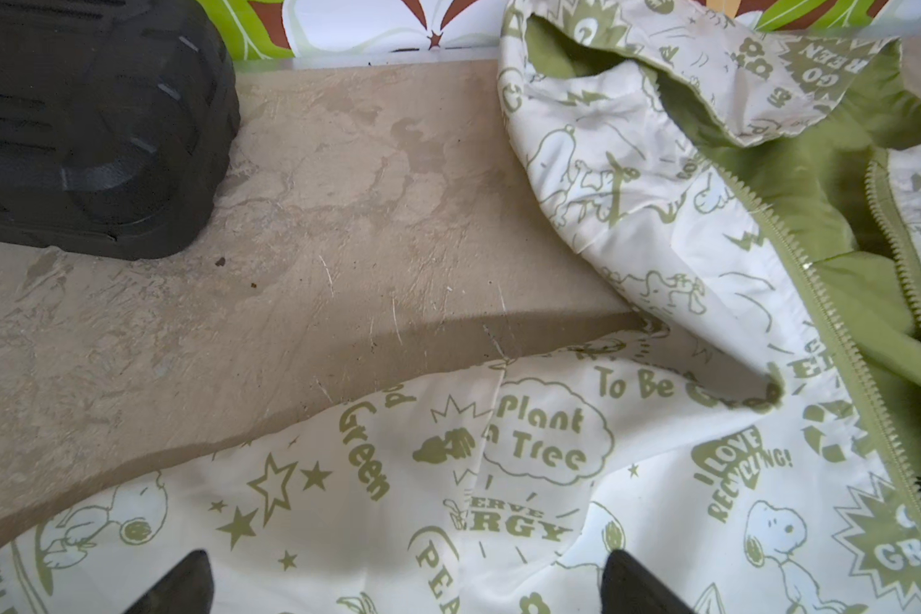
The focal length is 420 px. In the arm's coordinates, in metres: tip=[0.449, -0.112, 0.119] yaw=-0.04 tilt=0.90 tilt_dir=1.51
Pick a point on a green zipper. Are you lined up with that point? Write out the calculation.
Green zipper: pixel (831, 330)
Where the gripper would land, going straight down: (403, 564)
Offset right in the picture ≈ 0.193 m
Offset up in the picture ≈ 0.087 m
Picture right, in the arm's axes = (cos(yaw), sin(yaw)) = (cos(-0.04), sin(-0.04)) = (0.999, -0.040)
Picture up, in the arm's axes = (-sin(yaw), cos(yaw)) = (0.040, 0.999)
Move = offset right * picture right + offset up * picture up = 0.193 * (0.999, -0.040) + 0.087 * (0.040, 0.999) = (0.196, 0.079) m
New position = tip + move = (0.449, -0.112) + (0.196, 0.079) = (0.645, -0.033) m
Length of the move = sqrt(0.196^2 + 0.079^2) = 0.211 m
Lined up (within 0.02 m)? 0.211 >= 0.02, so no
